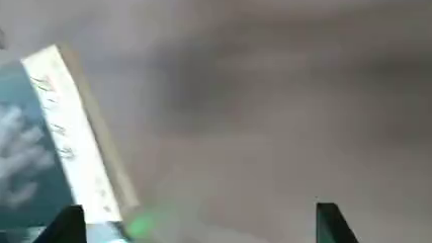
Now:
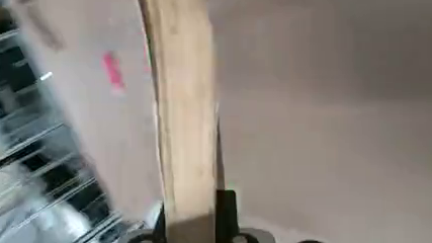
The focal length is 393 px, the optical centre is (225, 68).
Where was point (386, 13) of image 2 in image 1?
[382, 22]
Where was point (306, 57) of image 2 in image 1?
[297, 61]
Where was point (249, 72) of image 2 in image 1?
[233, 75]
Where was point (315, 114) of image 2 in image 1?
[298, 117]
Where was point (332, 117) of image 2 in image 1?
[315, 120]
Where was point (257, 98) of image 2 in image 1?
[237, 102]
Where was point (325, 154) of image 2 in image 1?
[302, 157]
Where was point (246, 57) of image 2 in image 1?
[232, 60]
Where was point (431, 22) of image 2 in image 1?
[422, 31]
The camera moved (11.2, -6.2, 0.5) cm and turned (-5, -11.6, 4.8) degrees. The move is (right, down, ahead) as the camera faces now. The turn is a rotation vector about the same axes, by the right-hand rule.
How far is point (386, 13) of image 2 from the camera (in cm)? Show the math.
In image 1: (382, 22)
Lens distortion: small
With the camera's turn undone = (382, 22) rotated by (5, 11.6, -4.8) degrees = (481, -39)
Parallax in x = 481 − 386 = 95 px
Pixels from centre = 481 − 225 = 256 px
Depth = (focal length × move right − pixels from centre × move ahead) / parallax = (393 × 11.2 − 256 × 0.5) / 95 = (4401.6 − 128) / 95 = 4273.6 / 95 = 45.0 cm
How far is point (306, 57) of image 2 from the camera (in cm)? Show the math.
In image 1: (297, 61)
Lens distortion: small
With the camera's turn undone = (297, 61) rotated by (5, 11.6, -4.8) degrees = (382, 15)
Parallax in x = 382 − 306 = 76 px
Pixels from centre = 382 − 225 = 157 px
Depth = (focal length × move right − pixels from centre × move ahead) / parallax = (393 × 11.2 − 157 × 0.5) / 76 = (4401.6 − 78.5) / 76 = 4323.1 / 76 = 56.9 cm
